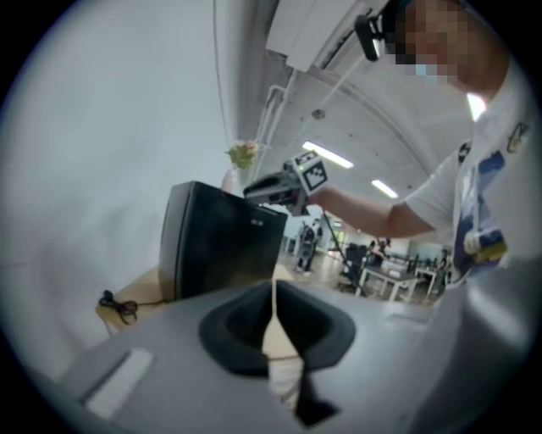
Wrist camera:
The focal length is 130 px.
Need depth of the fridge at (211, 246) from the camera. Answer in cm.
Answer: Roughly 30.5 cm.
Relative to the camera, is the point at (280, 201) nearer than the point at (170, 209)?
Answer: Yes
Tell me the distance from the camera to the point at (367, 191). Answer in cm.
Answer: About 472.3 cm.
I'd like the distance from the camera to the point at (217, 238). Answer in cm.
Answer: Approximately 31.6 cm.
